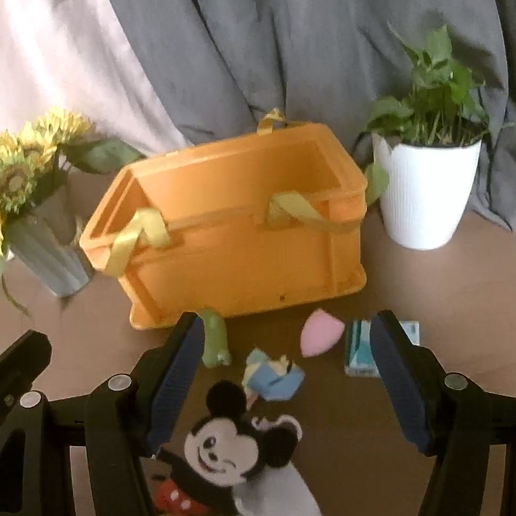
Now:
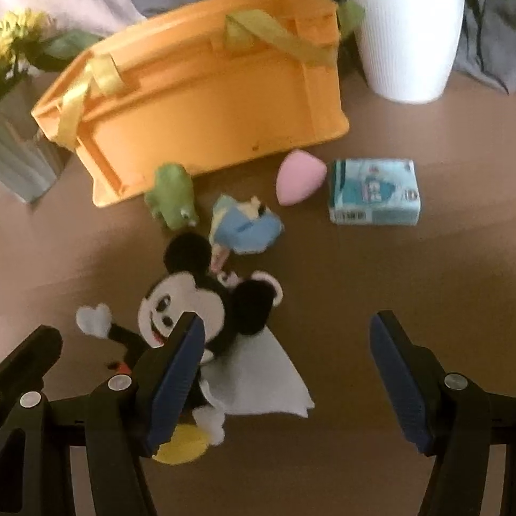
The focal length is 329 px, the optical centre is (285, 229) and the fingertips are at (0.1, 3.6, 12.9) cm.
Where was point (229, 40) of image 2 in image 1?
[270, 218]
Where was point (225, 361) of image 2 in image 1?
[254, 484]
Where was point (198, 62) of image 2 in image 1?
[239, 230]
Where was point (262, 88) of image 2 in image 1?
[293, 252]
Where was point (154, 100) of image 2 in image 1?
[196, 255]
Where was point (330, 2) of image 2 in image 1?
[360, 175]
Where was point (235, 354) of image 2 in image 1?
[263, 479]
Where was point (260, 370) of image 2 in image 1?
[282, 492]
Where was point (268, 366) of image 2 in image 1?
[289, 489]
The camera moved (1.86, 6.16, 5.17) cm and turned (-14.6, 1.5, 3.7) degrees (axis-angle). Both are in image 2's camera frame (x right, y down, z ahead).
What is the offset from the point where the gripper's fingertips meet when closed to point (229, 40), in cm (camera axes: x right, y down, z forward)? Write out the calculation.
In image 1: (270, 218)
Lens distortion: too large to triangulate
Depth ≈ 21.0 cm
Right of the camera ≈ -4.1 cm
Down from the camera ≈ -13.9 cm
From the fingertips = (right, down, depth) - fingertips = (-4.1, -13.9, 21.0) - (0.1, 3.6, 12.9) = (-4.2, -17.5, 8.1) cm
If I closed now, would that point be between the fingertips? no
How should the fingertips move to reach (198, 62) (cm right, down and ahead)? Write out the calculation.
In image 1: (239, 230)
Lens distortion: too large to triangulate
Depth ≈ 23.0 cm
Right of the camera ≈ -6.9 cm
Down from the camera ≈ -13.3 cm
From the fingertips = (right, down, depth) - fingertips = (-6.9, -13.3, 23.0) - (0.1, 3.6, 12.9) = (-7.0, -16.9, 10.1) cm
If I closed now, would that point be between the fingertips? no
